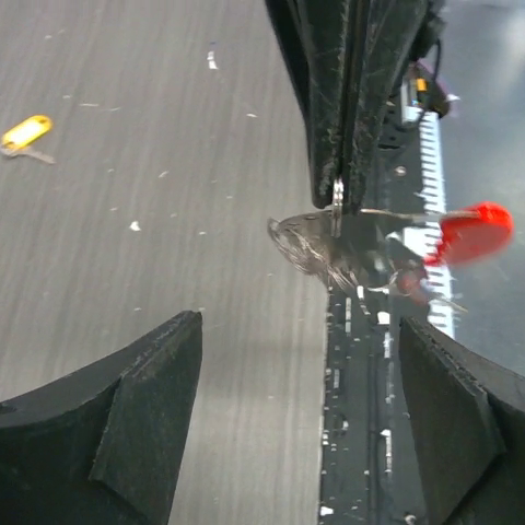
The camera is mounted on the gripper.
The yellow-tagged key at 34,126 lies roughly 444 mm from the fingertips.
